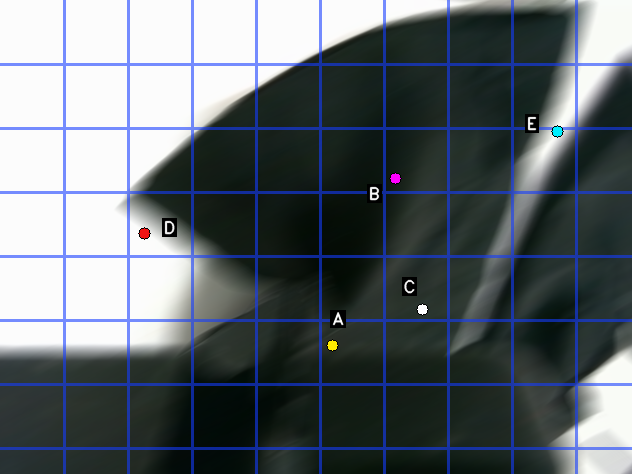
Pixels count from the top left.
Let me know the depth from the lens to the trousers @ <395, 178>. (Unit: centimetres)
17
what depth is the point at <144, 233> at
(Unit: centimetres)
15
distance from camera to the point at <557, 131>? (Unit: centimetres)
24
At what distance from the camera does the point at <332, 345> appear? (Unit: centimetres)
8
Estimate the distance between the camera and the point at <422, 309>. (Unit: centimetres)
24
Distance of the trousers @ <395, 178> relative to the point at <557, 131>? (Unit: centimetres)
14
